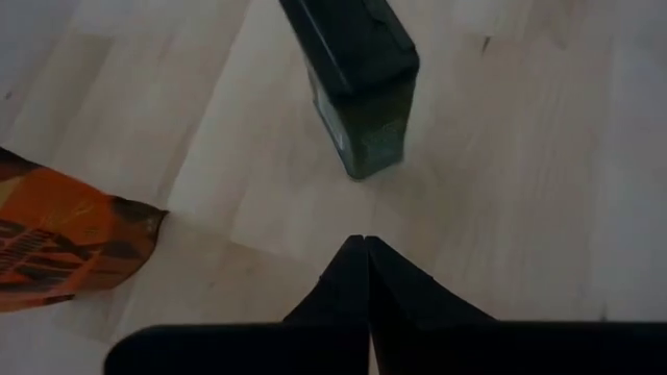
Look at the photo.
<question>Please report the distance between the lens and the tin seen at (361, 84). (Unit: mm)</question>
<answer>Approximately 102 millimeters.</answer>
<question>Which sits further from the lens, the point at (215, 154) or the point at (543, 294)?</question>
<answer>The point at (215, 154).</answer>
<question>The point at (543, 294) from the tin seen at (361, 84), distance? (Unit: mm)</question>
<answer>Approximately 126 millimeters.</answer>
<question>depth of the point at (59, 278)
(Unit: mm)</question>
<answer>Approximately 144 millimeters.</answer>
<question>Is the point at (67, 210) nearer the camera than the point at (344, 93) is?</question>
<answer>No.</answer>
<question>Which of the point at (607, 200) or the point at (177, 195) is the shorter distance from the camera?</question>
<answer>The point at (607, 200).</answer>
